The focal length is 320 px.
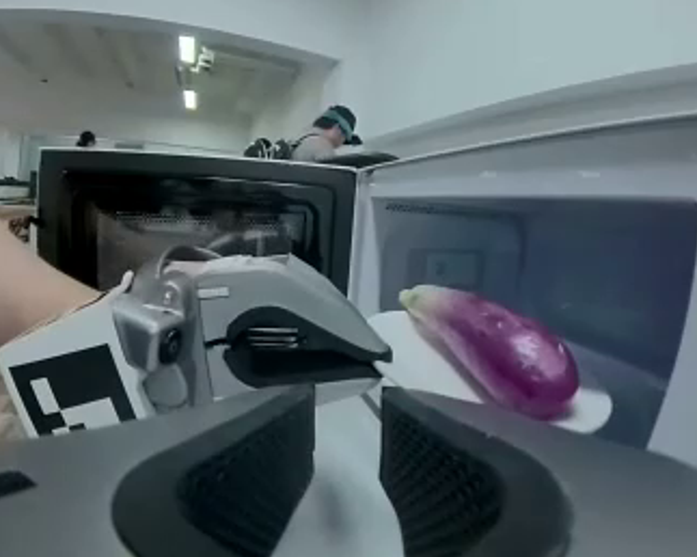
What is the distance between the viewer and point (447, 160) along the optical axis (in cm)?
21.3

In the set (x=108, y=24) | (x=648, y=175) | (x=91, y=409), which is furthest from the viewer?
(x=108, y=24)

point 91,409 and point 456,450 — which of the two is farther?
point 91,409

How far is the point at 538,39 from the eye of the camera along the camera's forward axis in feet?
3.21

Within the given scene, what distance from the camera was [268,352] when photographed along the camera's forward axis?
0.19 meters

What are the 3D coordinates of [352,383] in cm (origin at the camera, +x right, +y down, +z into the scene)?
(0.2, 5.9, 18.3)

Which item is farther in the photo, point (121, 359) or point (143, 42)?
point (143, 42)

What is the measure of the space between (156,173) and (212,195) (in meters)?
0.06

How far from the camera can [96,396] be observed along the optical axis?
127 mm

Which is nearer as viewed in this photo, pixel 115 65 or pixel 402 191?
pixel 402 191

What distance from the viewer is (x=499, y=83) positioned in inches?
46.94

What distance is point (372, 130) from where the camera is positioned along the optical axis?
2.19 meters

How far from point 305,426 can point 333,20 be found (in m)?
2.81

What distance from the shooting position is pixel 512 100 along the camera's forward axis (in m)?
1.16

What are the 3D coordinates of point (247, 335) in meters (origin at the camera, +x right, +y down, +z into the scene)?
(-0.058, 0.033, 0.184)

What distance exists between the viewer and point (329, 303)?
174 millimetres

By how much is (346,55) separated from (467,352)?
8.753 ft

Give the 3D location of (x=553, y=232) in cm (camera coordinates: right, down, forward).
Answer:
(26.8, -5.5, 37.9)

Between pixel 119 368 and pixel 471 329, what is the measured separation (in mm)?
174

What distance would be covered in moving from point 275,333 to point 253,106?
15.139ft

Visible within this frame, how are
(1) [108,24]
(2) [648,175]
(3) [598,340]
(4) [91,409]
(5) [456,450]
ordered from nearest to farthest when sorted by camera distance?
(5) [456,450], (2) [648,175], (4) [91,409], (3) [598,340], (1) [108,24]

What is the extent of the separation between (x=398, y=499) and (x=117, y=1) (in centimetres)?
268.8

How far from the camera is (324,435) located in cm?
29.8
